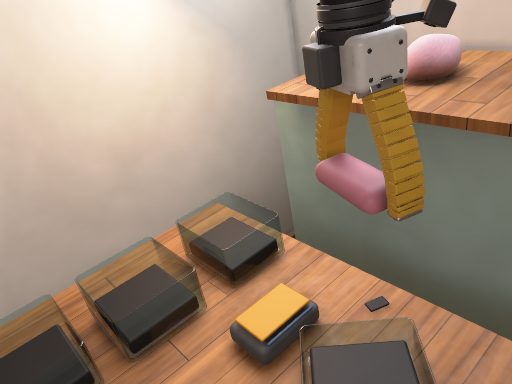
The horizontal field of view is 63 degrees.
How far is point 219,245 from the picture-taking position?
1188 millimetres

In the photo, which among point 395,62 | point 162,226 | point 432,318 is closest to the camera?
point 395,62

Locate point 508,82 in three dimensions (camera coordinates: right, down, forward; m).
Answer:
(0.666, -0.289, 1.100)

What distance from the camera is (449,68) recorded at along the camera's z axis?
117.1 cm

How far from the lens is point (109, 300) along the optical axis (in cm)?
106.3

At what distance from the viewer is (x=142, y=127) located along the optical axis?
1.63 metres

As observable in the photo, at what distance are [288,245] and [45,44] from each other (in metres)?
1.00

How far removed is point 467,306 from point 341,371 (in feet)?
2.46

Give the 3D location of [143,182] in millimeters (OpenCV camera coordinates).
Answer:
(-457, -39, 1696)

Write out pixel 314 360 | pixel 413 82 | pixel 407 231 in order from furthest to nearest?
pixel 407 231 > pixel 413 82 > pixel 314 360

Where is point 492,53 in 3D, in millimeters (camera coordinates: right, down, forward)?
(765, -448, 1350)

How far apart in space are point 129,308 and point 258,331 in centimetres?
35.0

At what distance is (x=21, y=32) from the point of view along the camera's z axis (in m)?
1.28

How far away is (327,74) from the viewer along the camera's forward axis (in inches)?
14.28

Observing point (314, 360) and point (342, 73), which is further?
point (314, 360)

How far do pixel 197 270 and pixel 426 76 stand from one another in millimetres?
858

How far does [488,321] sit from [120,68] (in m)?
1.49

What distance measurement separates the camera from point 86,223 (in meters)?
1.58

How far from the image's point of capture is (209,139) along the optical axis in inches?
73.11

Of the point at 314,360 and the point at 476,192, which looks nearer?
the point at 314,360

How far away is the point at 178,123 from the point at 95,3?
0.53 meters

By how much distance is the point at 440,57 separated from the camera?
116.0 centimetres

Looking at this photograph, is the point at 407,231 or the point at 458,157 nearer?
the point at 458,157
